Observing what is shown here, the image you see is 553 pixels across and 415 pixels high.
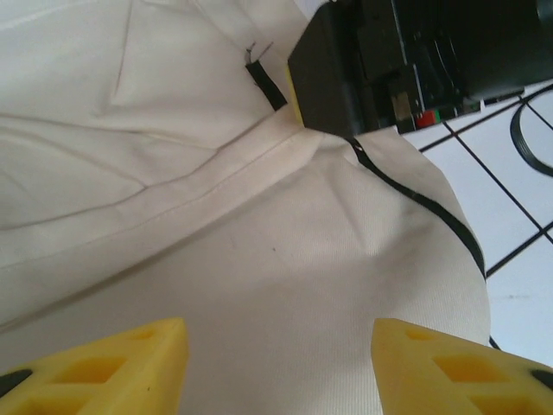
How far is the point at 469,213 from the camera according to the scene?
0.252 metres

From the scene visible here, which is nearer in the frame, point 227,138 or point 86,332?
point 86,332

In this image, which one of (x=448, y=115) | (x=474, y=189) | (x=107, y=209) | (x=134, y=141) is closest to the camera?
(x=448, y=115)

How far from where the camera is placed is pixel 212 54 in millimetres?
243

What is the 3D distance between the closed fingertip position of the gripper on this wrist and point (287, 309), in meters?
0.089

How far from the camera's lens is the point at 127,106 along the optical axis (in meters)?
0.214

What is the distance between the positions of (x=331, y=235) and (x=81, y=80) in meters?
0.183

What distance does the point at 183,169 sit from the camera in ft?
0.662

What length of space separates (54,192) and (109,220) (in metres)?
0.040

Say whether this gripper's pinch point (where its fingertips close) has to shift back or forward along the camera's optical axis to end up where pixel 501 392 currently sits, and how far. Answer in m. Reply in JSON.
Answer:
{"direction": "back", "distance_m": 0.035}

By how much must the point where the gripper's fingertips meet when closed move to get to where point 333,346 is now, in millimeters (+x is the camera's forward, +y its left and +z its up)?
(74, -28, -33)

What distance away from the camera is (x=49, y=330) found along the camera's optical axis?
15.7cm

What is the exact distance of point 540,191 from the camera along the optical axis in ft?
0.899

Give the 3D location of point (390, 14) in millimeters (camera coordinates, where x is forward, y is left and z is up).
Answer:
(117, -40, 67)

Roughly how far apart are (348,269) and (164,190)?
11.3 cm

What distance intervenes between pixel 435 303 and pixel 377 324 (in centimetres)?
9.6

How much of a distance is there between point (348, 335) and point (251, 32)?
0.221 meters

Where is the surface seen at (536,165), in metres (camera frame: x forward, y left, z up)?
(0.286, -0.221, 0.037)

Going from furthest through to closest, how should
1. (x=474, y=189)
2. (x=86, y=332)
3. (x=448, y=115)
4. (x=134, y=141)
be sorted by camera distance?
(x=474, y=189) > (x=134, y=141) > (x=86, y=332) > (x=448, y=115)

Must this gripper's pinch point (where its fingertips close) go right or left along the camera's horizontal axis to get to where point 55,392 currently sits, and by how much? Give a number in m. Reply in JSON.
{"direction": "left", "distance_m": 0.040}

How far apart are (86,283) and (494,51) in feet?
0.658

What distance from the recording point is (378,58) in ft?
0.416

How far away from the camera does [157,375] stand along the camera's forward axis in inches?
2.94

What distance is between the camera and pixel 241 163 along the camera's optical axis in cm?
21.0

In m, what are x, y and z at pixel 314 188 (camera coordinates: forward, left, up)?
(0.215, -0.025, 0.013)

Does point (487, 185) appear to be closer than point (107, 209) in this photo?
No

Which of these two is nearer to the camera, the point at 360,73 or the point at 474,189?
the point at 360,73
